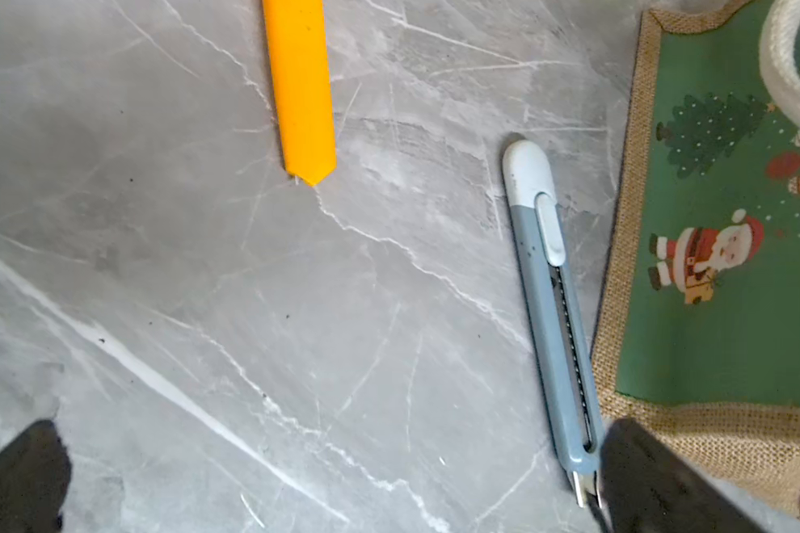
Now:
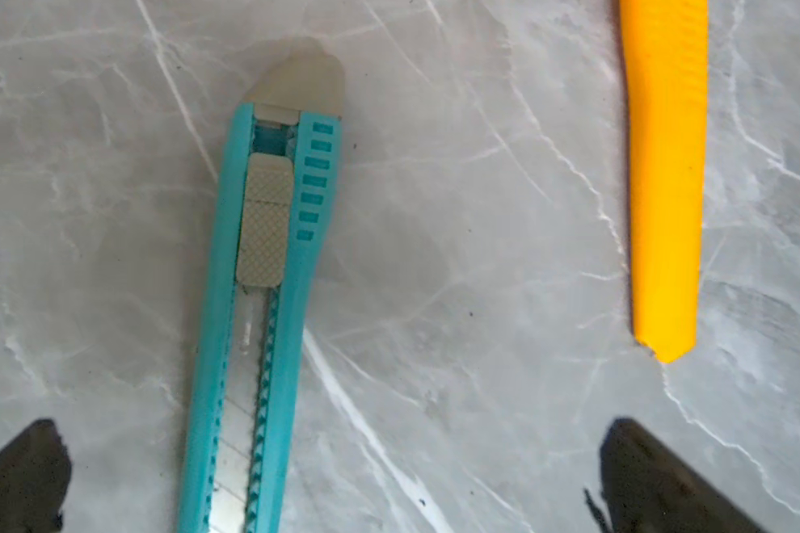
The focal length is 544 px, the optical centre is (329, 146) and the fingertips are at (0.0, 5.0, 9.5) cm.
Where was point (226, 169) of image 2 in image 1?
out of view
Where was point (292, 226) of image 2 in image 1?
out of view
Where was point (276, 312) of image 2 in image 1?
out of view
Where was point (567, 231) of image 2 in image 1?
[217, 98]
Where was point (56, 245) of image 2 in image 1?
out of view
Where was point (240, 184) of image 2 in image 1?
out of view
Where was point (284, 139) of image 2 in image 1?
out of view
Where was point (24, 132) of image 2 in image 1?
out of view
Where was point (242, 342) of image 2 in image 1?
out of view
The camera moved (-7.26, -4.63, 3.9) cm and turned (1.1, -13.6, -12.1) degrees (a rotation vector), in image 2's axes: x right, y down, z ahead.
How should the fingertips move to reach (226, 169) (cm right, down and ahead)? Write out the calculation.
Same point in image 1: out of view, so can't triangulate
Depth by eye: about 15.5 cm
Right of the camera = (x - centre x) * depth / focal length = (226 - 329) * 15.5 / 544 = -2.9 cm
Down from the camera = (y - centre y) * depth / focal length = (169 - 146) * 15.5 / 544 = 0.7 cm
Offset = (right, down, depth) - fingertips = (-2.9, 0.7, 15.5) - (0.0, 5.0, 9.5) = (-2.9, -4.3, 6.0) cm
Between the fingers? no
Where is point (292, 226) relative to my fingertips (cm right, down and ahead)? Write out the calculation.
Same point in image 1: out of view, so can't triangulate
Depth by eye: about 15.5 cm
Right of the camera = (x - centre x) * depth / focal length = (292 - 329) * 15.5 / 544 = -1.1 cm
Down from the camera = (y - centre y) * depth / focal length = (226 - 146) * 15.5 / 544 = 2.3 cm
Offset = (right, down, depth) - fingertips = (-1.1, 2.3, 15.5) - (0.0, 5.0, 9.5) = (-1.1, -2.7, 6.0) cm
Between the fingers? no
